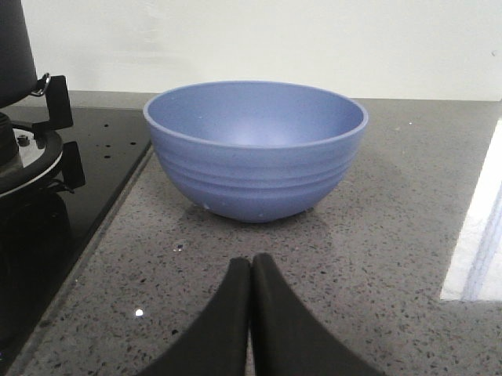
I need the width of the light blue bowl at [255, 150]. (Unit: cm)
12.1
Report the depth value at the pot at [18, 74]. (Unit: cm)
27.8
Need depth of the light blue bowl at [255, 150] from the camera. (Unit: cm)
19.7
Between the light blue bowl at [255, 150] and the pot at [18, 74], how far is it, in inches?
7.8
